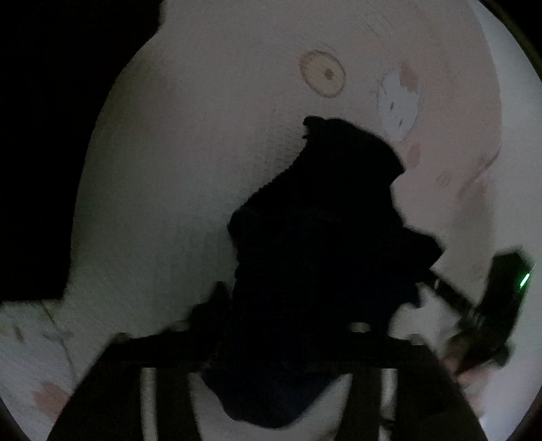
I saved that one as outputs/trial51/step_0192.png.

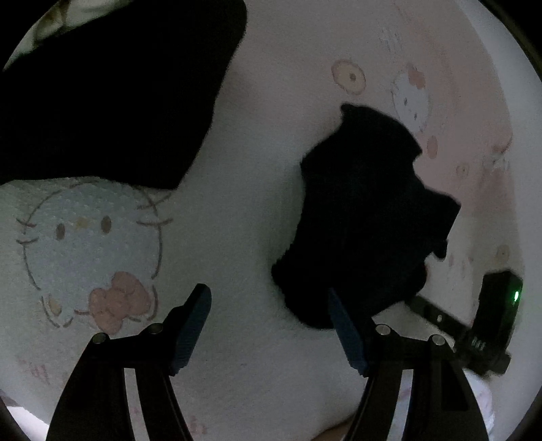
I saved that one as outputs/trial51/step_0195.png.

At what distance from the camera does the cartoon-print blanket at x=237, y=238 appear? approx. 158mm
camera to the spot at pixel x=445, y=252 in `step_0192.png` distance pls approx. 521mm
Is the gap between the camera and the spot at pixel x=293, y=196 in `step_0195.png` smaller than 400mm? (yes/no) yes
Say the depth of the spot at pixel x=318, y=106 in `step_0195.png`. approx. 237mm
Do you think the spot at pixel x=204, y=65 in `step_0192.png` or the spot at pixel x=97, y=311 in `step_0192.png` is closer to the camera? the spot at pixel x=97, y=311 in `step_0192.png`
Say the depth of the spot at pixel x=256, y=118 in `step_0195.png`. approx. 196mm
